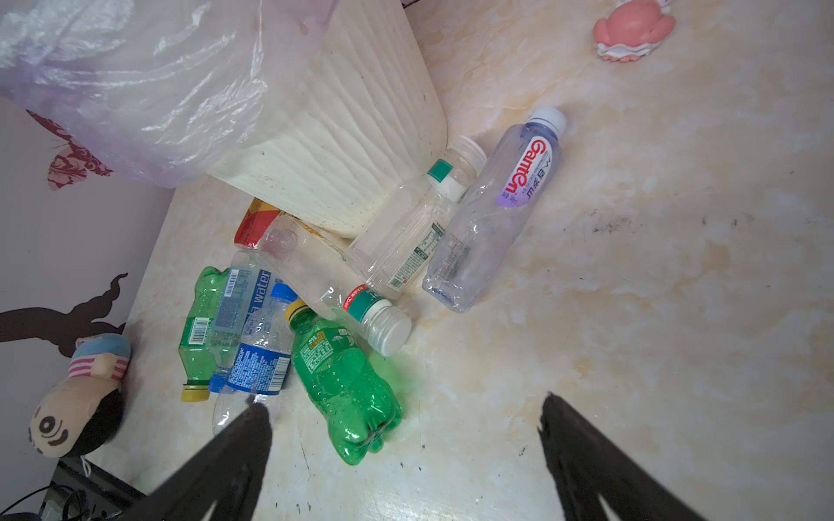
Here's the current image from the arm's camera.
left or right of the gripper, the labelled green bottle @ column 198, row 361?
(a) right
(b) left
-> b
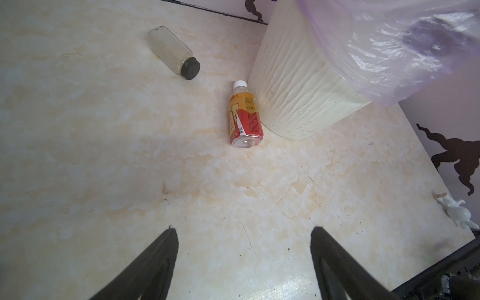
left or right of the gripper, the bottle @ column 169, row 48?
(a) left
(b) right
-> a
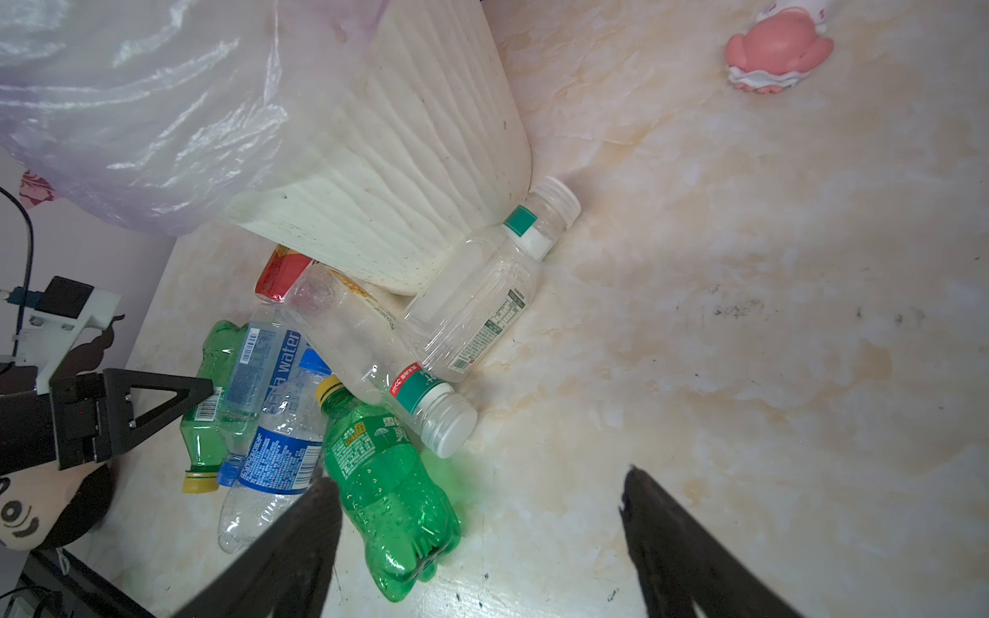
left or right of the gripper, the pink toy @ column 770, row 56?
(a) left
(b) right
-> b
